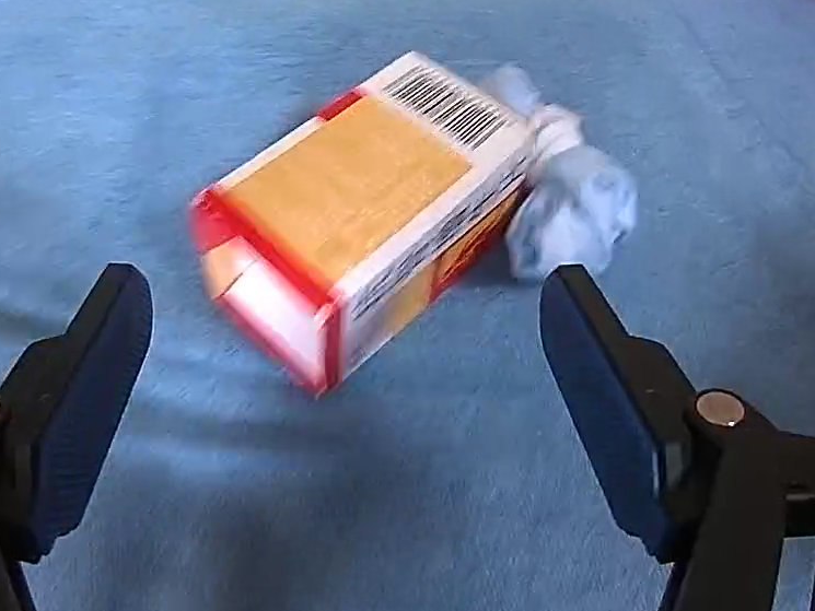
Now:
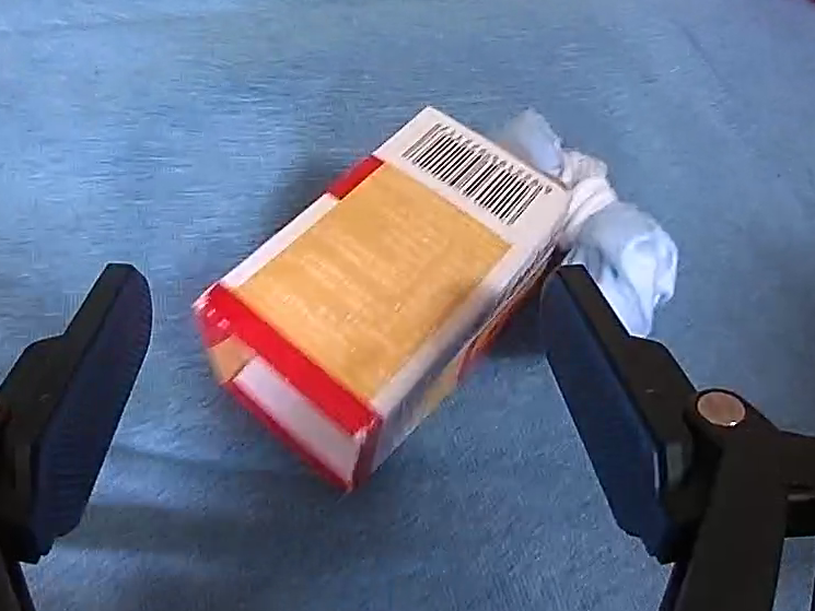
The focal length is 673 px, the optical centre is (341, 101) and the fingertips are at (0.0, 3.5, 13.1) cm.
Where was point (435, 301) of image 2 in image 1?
[402, 206]
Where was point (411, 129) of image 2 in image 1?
[393, 69]
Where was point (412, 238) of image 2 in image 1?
[386, 155]
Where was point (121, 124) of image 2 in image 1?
[145, 71]
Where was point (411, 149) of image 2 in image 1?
[391, 84]
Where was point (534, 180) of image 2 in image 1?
[500, 114]
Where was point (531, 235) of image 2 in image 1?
[492, 159]
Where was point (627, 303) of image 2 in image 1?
[588, 238]
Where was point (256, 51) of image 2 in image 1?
[270, 15]
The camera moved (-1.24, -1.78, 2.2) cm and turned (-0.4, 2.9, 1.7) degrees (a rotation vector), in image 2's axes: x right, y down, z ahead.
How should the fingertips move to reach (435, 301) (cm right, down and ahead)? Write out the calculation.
In image 1: (402, 206)
Lens distortion: small
With the camera's turn undone = (402, 206) rotated by (0.4, -2.9, -1.7) degrees = (371, 200)
Parallax in y = 200 − 301 = -101 px
Pixels from centre = 200 − 101 = 99 px
Depth = (focal length × move down − pixels from centre × move ahead) ÷ parallax = (673 × (-1.78) − 99 × 2.2) ÷ (-101) = (-1197.94 − 217.8) ÷ (-101) = -1415.74 ÷ (-101) = 14.0 cm
Right of the camera ≈ 2.0 cm
Down from the camera ≈ 4.4 cm
Offset = (right, down, depth) − fingertips = (2.0, 4.4, 14.0) − (0.0, 3.5, 13.1) = (2.0, 0.9, 0.9) cm
Between the fingers? maybe
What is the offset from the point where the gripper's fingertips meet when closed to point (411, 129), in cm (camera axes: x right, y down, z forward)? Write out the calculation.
In image 1: (393, 69)
Lens distortion: small
With the camera's turn undone = (393, 69) rotated by (0.4, -2.9, -1.7) degrees = (358, 63)
Parallax in y = 63 − 129 = -66 px
Pixels from centre = 63 − 101 = -38 px
Depth = (focal length × move down − pixels from centre × move ahead) ÷ parallax = (673 × (-1.78) − (-38) × 2.2) ÷ (-66) = (-1197.94 − (-83.6)) ÷ (-66) = -1114.34 ÷ (-66) = 16.9 cm
Right of the camera = (x − centre x) × depth ÷ focal length = (411 − 341) × 16.9 ÷ 673 = 1.8 cm
Down from the camera = (y − centre y) × depth ÷ focal length = (129 − 101) × 16.9 ÷ 673 = 0.7 cm
Offset = (right, down, depth) − fingertips = (1.8, 0.7, 16.9) − (0.0, 3.5, 13.1) = (1.8, -2.8, 3.8) cm
Between the fingers? no
